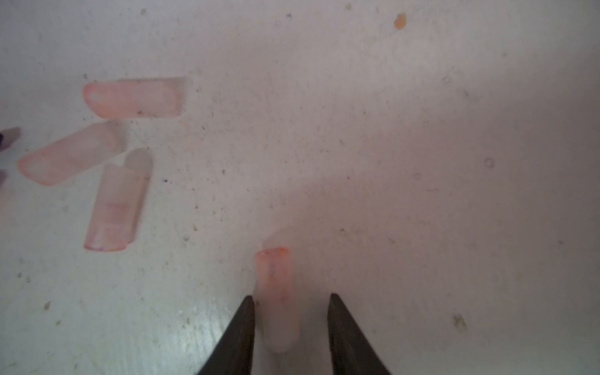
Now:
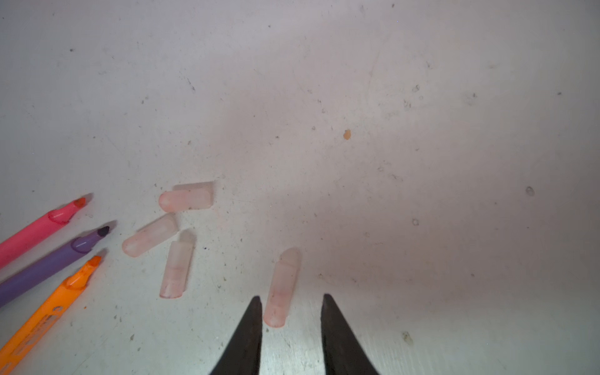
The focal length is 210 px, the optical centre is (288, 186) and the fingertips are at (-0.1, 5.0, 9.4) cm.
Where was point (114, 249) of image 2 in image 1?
[16, 173]
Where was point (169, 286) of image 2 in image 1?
[101, 232]
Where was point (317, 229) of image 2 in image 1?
[342, 163]
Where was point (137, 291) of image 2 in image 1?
[56, 238]
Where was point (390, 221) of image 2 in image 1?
[453, 159]
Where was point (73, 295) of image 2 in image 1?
out of view
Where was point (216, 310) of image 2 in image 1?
[180, 273]
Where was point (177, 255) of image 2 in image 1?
[117, 187]
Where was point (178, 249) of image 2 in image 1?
[118, 178]
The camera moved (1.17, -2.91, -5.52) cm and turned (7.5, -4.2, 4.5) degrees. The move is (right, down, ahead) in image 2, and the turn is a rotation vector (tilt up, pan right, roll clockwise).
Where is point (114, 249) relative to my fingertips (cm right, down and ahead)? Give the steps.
Match in image 1: (16, 173)
Lens distortion: small
Corrected for the turn = (16, 173) rotated by (-7.5, 4.2, -4.5) degrees = (53, 220)
Parallax in x = 53 - 114 = -61 px
Pixels from centre = 53 - 288 = -235 px
Depth = (focal length × move right - pixels from centre × move ahead) / parallax = (210 × 1.17 - (-235) × (-5.52)) / (-61) = (245.7 - 1297.2) / (-61) = -1051.5 / (-61) = 17.2 cm
Right of the camera ≈ -14.2 cm
Down from the camera ≈ 4.8 cm
From the fingertips = (right, down, depth) - fingertips = (-14.2, 4.8, 17.2) - (-0.1, 5.0, 9.4) = (-14.1, -0.2, 7.8) cm
Is that point where the fingertips would close? no
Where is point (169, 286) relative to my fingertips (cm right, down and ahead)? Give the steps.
Match in image 1: (101, 232)
Lens distortion: small
Corrected for the turn = (101, 232) rotated by (-7.5, 4.2, -4.5) degrees = (125, 272)
Parallax in x = 125 - 169 = -44 px
Pixels from centre = 125 - 288 = -163 px
Depth = (focal length × move right - pixels from centre × move ahead) / parallax = (210 × 1.17 - (-163) × (-5.52)) / (-44) = (245.7 - 899.76) / (-44) = -654.06 / (-44) = 14.9 cm
Right of the camera ≈ -8.4 cm
Down from the camera ≈ 6.6 cm
From the fingertips = (right, down, depth) - fingertips = (-8.4, 6.6, 14.9) - (-0.1, 5.0, 9.4) = (-8.3, 1.6, 5.5) cm
Is that point where the fingertips would close? no
